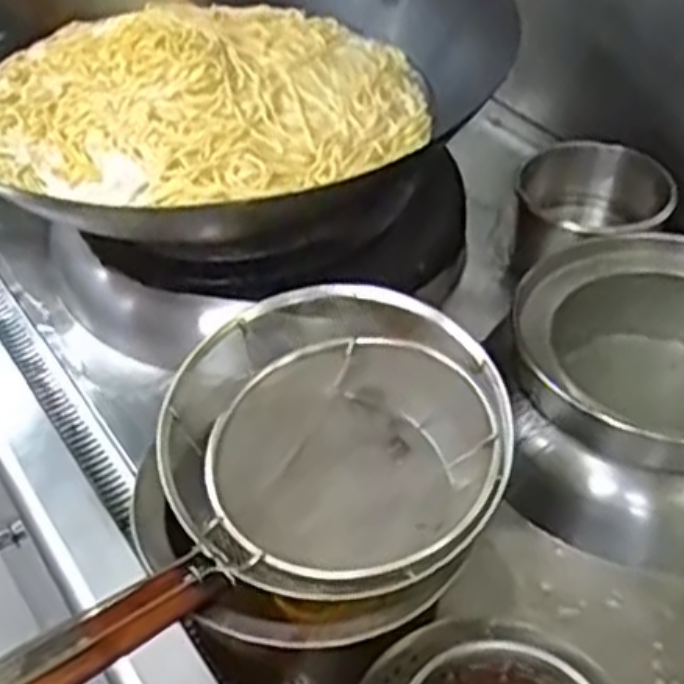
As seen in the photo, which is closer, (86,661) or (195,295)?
(86,661)

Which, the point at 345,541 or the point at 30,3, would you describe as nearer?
the point at 345,541

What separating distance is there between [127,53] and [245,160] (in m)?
0.293

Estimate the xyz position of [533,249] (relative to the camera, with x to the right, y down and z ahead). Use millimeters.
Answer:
(250, -122, 1313)

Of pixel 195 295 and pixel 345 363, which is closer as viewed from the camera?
pixel 345 363

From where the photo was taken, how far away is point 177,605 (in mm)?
730

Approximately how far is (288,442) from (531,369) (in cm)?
31.2

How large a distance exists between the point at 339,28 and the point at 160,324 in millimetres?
482

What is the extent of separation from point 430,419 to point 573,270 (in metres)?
0.321

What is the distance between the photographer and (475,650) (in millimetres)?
762

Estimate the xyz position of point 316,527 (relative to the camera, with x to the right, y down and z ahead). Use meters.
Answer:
(-0.022, 0.153, 0.810)

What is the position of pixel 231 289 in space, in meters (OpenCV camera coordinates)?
(-0.134, -0.063, 1.192)

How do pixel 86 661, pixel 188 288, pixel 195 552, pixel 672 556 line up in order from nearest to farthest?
pixel 86 661, pixel 195 552, pixel 672 556, pixel 188 288

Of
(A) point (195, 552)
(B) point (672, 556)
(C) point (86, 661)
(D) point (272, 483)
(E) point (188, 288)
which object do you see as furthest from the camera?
(E) point (188, 288)

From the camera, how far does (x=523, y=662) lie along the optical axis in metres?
0.753

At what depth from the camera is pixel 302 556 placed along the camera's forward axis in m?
0.786

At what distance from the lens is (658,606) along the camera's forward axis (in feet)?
3.246

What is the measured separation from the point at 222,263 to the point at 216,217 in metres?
0.192

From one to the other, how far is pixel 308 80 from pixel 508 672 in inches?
30.45

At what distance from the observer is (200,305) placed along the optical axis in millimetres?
1225

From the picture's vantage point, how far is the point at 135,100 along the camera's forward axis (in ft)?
3.871

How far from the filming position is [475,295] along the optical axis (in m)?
1.352

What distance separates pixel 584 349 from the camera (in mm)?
1094
